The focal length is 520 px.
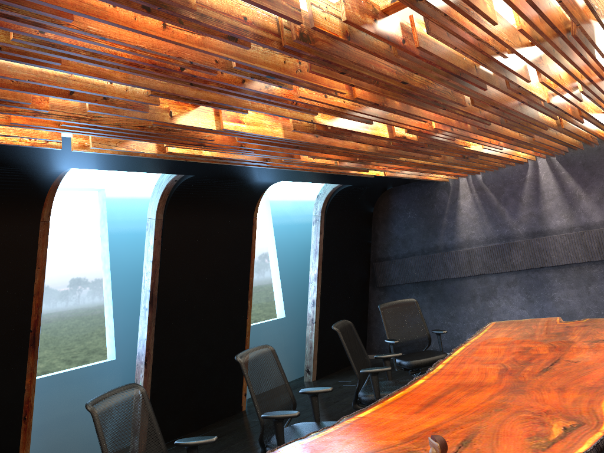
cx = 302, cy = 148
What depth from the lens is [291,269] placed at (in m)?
9.61

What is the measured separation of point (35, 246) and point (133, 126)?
7.69ft

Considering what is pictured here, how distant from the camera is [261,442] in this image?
12.6 feet

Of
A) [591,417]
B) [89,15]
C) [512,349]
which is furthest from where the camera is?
[512,349]

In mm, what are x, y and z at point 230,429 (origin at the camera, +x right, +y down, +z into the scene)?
(-889, 3513, 6472)

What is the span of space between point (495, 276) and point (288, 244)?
3.67 meters

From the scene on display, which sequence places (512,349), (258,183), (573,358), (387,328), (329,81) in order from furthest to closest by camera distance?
1. (258,183)
2. (387,328)
3. (512,349)
4. (573,358)
5. (329,81)

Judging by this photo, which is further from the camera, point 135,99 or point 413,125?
point 413,125

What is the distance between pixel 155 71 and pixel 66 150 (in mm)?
1973

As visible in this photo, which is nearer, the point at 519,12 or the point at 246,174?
the point at 519,12

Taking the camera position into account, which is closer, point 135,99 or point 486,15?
point 486,15

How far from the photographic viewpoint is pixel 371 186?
360 inches

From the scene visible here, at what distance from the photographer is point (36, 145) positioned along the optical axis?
12.2ft

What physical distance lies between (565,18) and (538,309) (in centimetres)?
610

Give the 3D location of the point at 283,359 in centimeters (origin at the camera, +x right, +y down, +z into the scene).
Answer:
(-32, 361, 887)

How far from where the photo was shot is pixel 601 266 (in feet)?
24.8

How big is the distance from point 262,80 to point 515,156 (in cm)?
539

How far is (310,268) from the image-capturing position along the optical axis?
8.81 meters

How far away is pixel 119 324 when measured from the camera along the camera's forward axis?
678 cm

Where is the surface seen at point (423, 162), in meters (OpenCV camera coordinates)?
(1.61, 0.18, 6.89)

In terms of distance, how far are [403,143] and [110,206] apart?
13.6 feet

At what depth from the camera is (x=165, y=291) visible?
6.30 m

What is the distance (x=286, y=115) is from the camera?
390 centimetres
